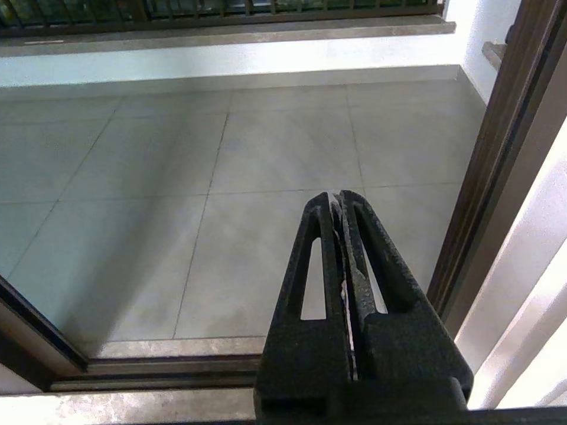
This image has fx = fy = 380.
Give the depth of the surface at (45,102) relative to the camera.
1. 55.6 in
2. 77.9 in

2

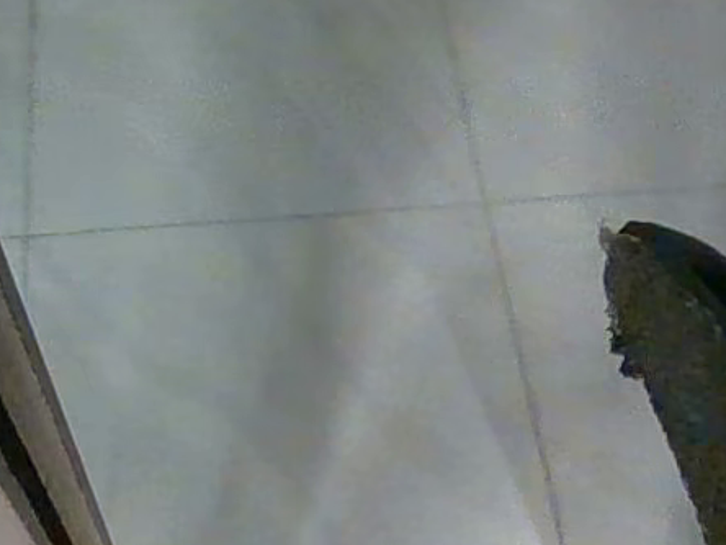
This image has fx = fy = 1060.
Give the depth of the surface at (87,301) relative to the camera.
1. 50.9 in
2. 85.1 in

1

